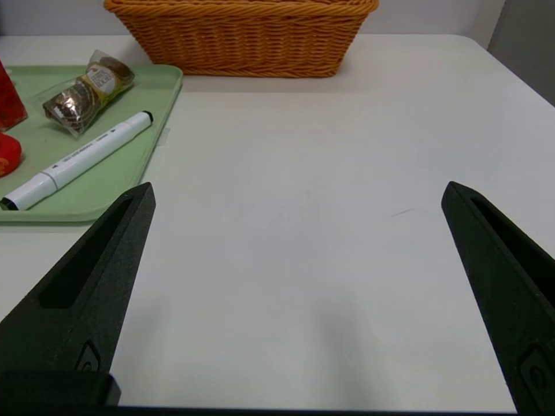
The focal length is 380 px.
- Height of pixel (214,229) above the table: 0.000 m
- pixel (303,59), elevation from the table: 0.020 m
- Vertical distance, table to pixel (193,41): 0.039 m
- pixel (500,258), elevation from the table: 0.117 m
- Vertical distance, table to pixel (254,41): 0.041 m
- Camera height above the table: 0.184 m
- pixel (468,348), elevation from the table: 0.000 m
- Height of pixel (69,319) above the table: 0.123 m
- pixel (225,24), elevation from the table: 0.061 m
